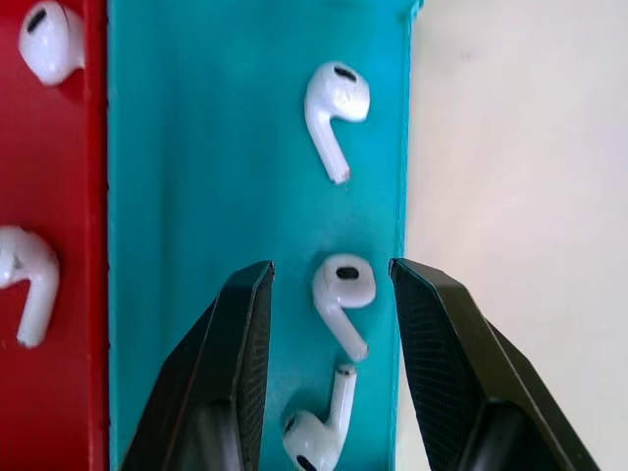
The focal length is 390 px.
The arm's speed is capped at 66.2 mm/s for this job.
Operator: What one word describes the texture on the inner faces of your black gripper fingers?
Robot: Ridged
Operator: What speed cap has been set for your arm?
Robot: My arm's speed is capped at 66.2 mm/s.
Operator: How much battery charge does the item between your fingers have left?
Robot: Can't tell from a photo.
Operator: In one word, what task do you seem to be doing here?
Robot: Sorting
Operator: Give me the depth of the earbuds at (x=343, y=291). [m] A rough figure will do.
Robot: 0.12 meters
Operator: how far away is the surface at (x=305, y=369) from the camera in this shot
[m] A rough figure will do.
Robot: 0.12 meters
